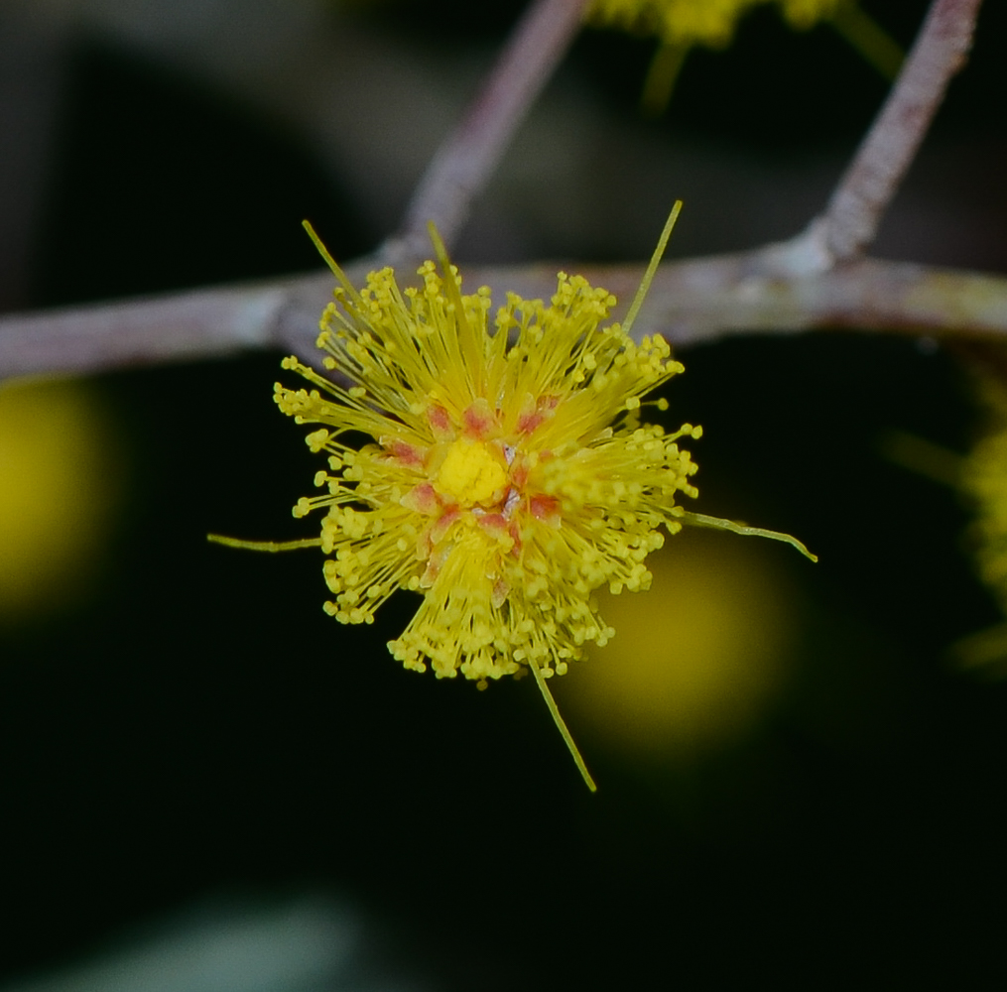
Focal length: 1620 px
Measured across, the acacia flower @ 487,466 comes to 1.0 cm.
